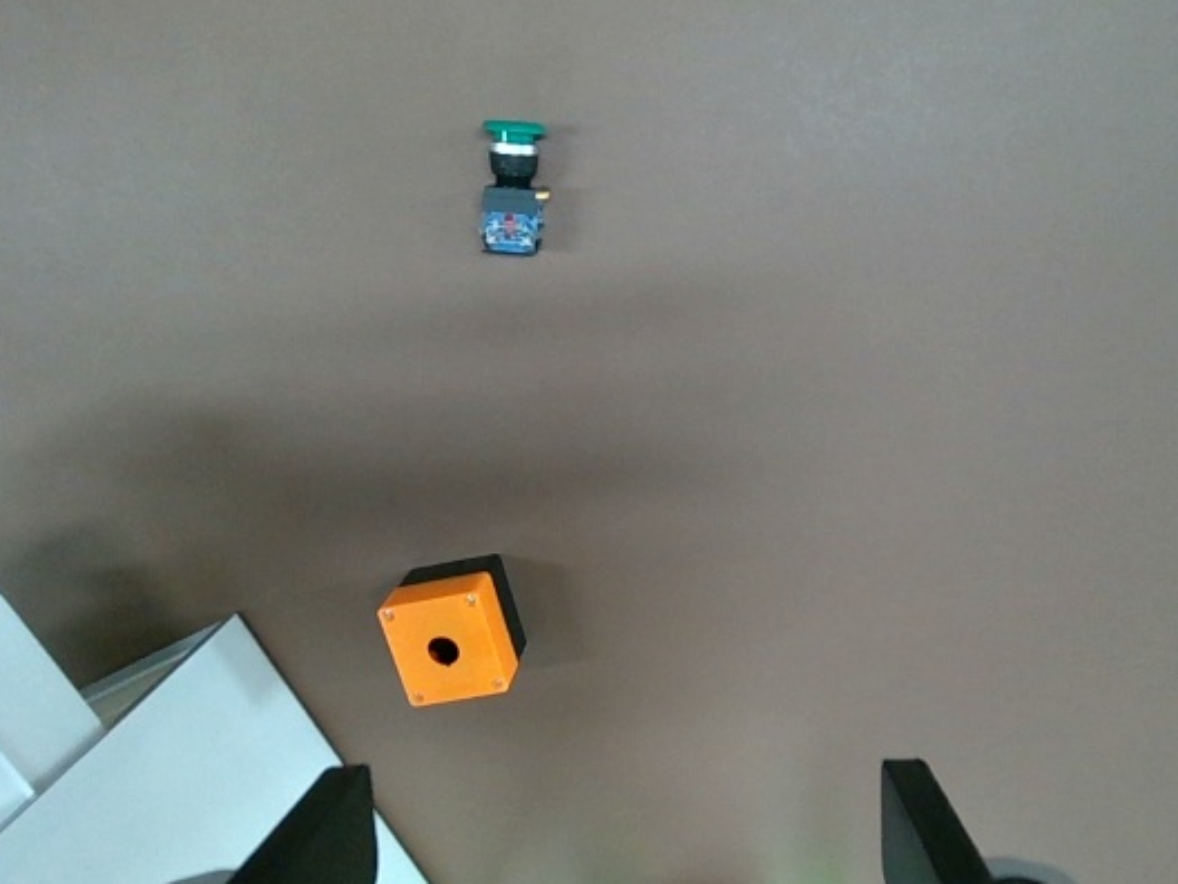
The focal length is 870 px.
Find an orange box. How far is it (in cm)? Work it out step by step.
Location: (449, 621)
Opposite edges: (433, 566), (472, 697)
Size in the image = √((472 − 433)² + (697 − 566)²) = 137 px
Physical size ≈ 9.8 cm
Depth = focal length × physical size / size in the image = 870 × 9.8 / 137 = 62.2 cm
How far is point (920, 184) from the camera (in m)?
0.54
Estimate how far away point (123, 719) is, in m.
0.51
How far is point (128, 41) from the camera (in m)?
0.53
